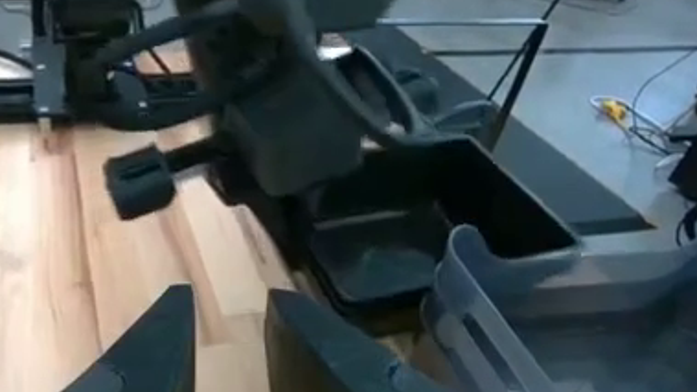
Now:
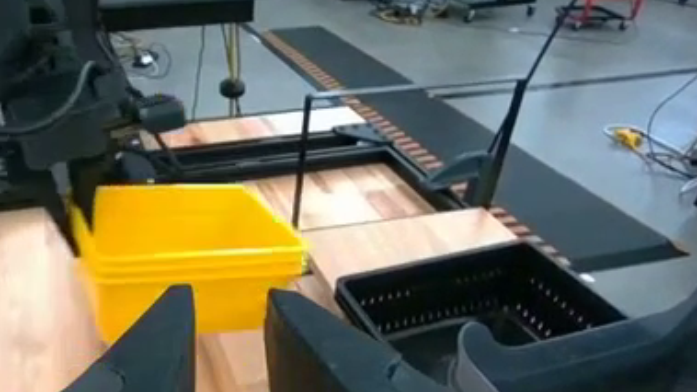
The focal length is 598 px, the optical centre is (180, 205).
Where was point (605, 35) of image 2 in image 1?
[603, 5]
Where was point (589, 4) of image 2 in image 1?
out of view
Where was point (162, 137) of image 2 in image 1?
[163, 60]
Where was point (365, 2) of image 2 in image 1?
out of view
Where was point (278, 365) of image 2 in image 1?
on the gripper
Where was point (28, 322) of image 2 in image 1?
[8, 238]
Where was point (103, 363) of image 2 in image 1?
on the gripper
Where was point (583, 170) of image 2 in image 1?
[566, 138]
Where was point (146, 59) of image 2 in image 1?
out of view
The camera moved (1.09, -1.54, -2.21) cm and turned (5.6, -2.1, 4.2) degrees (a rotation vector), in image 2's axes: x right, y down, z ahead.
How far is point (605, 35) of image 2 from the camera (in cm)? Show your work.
Match in image 1: (603, 5)
Lens distortion: small
Without the rotation = (603, 5) rotated by (-5.6, 2.1, -4.2) degrees = (609, 33)
Shift in x = 609 − 605 = 4 px, too small to triangulate
Depth by eye ≈ 388.8 cm
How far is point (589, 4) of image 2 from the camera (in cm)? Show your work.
Match in image 1: out of view, so can't triangulate
Depth by eye ≈ 400.3 cm
